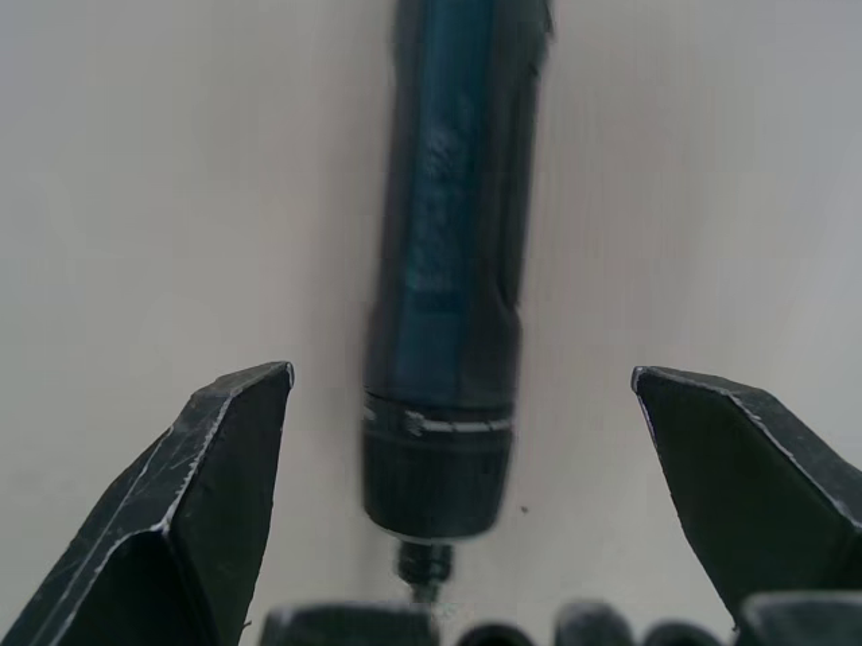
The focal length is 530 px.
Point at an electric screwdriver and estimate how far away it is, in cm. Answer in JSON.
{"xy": [445, 337], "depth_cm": 11.8}
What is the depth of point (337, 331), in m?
0.14
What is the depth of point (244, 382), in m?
0.08
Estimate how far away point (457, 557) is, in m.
0.13
